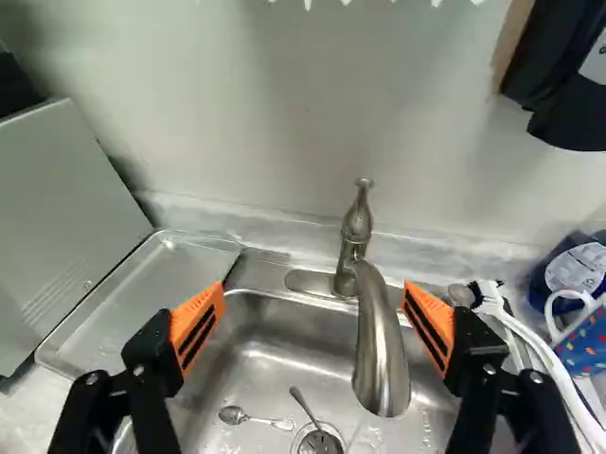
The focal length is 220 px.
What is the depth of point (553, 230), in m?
0.37
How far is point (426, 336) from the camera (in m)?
0.14
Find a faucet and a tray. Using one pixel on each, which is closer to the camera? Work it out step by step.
Faucet: pixel (380, 380), depth ≈ 18.5 cm
Tray: pixel (175, 264), depth ≈ 49.8 cm
Comparison: 18.5 < 49.8
Closer to the camera: faucet
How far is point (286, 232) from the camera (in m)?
0.49
